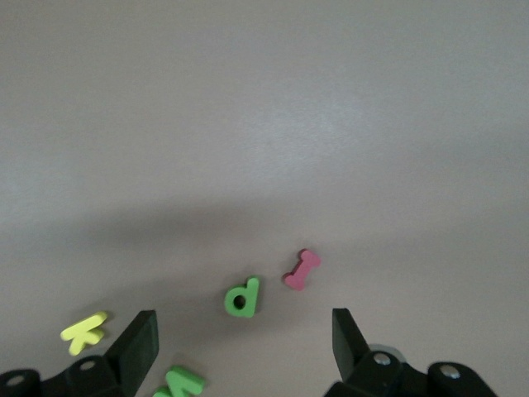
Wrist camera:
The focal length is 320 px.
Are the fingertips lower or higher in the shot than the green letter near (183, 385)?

Higher.

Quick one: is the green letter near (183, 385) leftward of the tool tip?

Yes.

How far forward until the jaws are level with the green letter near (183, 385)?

Approximately 79 mm.

